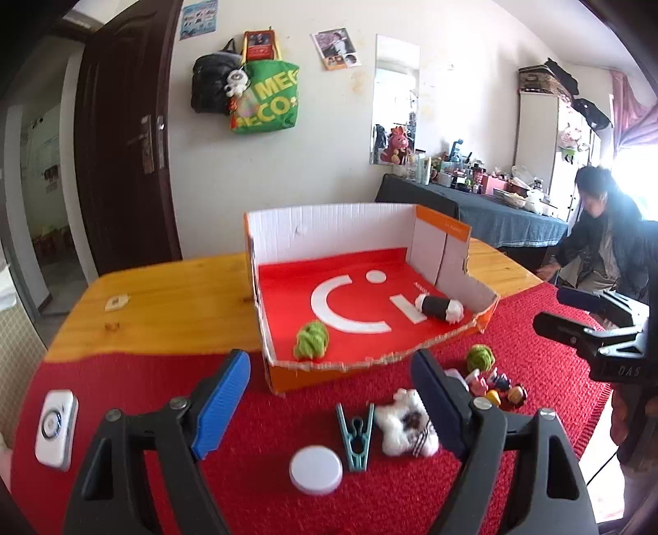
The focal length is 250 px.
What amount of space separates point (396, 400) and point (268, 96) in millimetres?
1234

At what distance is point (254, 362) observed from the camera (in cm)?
24.4

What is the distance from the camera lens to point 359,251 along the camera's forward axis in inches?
16.03

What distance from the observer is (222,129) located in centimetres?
104.2

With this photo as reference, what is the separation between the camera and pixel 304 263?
0.380 meters

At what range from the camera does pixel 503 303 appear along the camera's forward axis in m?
0.345

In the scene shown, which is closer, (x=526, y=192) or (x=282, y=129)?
(x=282, y=129)

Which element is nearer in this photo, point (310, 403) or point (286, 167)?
point (310, 403)

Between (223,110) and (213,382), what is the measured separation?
4.233 feet

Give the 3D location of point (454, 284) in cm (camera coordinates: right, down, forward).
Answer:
(18.5, -0.2, 34.1)

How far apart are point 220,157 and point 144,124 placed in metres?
0.493

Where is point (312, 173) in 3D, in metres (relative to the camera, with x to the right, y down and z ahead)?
(-0.094, -0.625, 1.303)

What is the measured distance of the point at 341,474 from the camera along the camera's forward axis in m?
0.143

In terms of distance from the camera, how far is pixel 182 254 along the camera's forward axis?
1335 millimetres

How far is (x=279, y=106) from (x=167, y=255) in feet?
2.864

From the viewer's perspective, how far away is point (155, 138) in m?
0.719

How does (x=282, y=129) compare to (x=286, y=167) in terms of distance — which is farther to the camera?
(x=286, y=167)

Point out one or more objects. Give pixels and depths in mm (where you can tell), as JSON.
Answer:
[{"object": "black-and-white roll", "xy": [439, 307], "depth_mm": 292}, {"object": "white round lid", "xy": [315, 470], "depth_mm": 144}, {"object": "shallow red cardboard box", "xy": [481, 324]}, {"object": "teal clothespin", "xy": [355, 430], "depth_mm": 174}, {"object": "person", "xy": [604, 251]}, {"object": "green yarn ball", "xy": [312, 345], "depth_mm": 229}]
